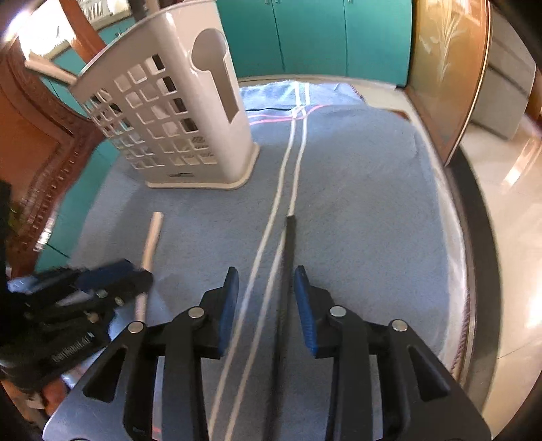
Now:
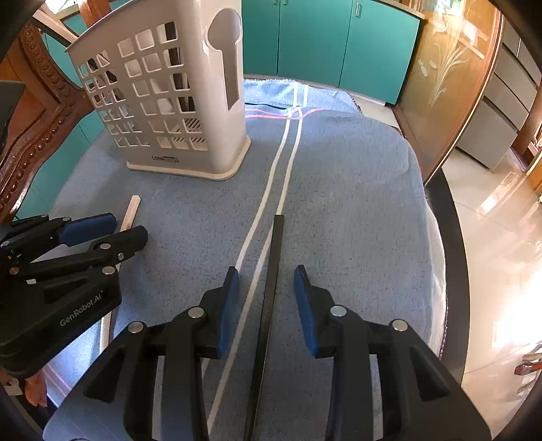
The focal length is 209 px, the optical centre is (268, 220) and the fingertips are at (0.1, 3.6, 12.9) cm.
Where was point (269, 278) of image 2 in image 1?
[284, 278]
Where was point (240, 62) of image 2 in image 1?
[233, 76]
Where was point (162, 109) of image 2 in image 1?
[168, 132]
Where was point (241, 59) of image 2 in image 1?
[233, 73]
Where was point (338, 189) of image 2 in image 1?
[346, 184]
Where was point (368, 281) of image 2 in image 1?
[382, 272]
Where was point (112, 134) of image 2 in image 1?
[128, 159]
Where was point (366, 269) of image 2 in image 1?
[379, 261]
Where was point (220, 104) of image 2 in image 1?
[220, 120]
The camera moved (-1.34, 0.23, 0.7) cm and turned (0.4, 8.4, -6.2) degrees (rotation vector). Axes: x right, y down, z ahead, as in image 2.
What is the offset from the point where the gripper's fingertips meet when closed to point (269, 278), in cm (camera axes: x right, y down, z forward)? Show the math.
Match in image 1: (284, 278)
Lens distortion: small
With the camera's turn undone = (284, 278) rotated by (-0.4, -8.4, 6.2) degrees = (247, 279)
Parallax in x = 247 − 269 = -22 px
Pixels from centre = 247 − 268 = -21 px
Depth = (focal length × move right − pixels from centre × move ahead) / parallax = (209 × (-1.34) − (-21) × 0.7) / (-22) = (-280.06 − (-14.7)) / (-22) = -265.36 / (-22) = 12.1 cm
Right of the camera = (x − centre x) × depth / focal length = (269 − 268) × 12.1 / 209 = 0.1 cm
Down from the camera = (y − centre y) × depth / focal length = (278 − 220) × 12.1 / 209 = 3.4 cm
Offset = (right, down, depth) − fingertips = (0.1, 3.4, 12.1) − (0.1, 3.6, 12.9) = (0.0, -0.2, -0.8) cm
Is that point where the fingertips would close? yes
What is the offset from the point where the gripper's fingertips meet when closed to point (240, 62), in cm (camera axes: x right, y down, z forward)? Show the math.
Match in image 1: (233, 76)
Lens distortion: too large to triangulate
Estimated depth ≈ 12.4 cm
Right of the camera ≈ -2.1 cm
Down from the camera ≈ -12.0 cm
Offset = (right, down, depth) − fingertips = (-2.1, -12.0, 12.4) − (0.1, 3.6, 12.9) = (-2.2, -15.6, -0.5) cm
Is that point where the fingertips would close? no
